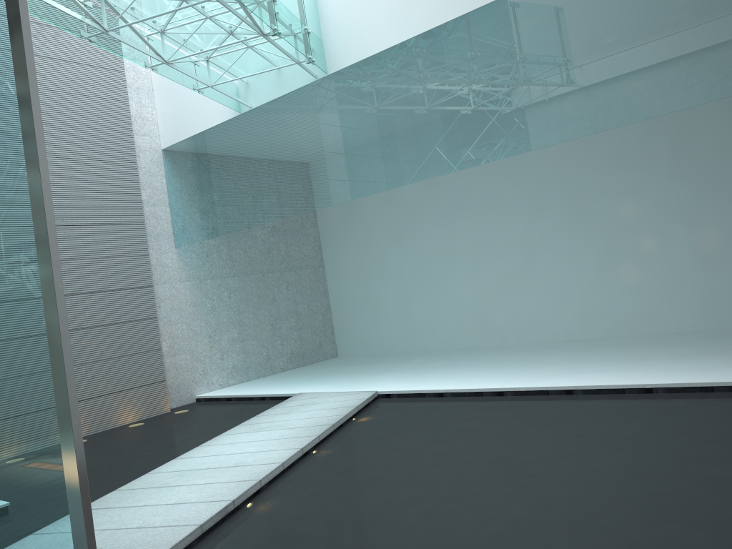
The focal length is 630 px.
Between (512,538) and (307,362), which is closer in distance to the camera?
(512,538)

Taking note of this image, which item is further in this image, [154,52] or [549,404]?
[154,52]

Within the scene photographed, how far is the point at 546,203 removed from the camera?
657 centimetres

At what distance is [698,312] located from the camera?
18.8ft

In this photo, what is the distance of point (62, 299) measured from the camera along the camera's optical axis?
6.60ft

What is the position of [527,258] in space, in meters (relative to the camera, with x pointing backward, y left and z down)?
(-6.73, -1.71, 0.06)

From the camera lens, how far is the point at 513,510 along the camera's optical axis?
2332mm

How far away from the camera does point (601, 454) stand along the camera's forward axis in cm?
282

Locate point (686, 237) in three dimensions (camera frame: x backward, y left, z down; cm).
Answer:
(-577, -292, -14)

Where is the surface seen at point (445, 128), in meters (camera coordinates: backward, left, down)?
(-4.63, -0.58, -0.91)

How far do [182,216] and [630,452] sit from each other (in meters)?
5.09

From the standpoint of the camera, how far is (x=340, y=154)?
5265 millimetres

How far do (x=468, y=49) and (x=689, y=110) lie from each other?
2.50 metres

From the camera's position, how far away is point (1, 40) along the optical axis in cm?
216

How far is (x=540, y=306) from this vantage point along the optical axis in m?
6.67

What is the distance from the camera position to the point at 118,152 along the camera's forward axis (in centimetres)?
619

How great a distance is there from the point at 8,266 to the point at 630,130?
549 centimetres

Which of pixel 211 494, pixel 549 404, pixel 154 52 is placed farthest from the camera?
pixel 154 52

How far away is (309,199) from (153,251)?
6.69ft

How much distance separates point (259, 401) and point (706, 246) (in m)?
4.32

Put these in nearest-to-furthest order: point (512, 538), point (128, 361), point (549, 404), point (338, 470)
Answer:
point (512, 538) < point (338, 470) < point (549, 404) < point (128, 361)

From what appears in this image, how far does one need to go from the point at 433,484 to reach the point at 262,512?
2.47 feet

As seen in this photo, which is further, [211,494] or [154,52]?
[154,52]
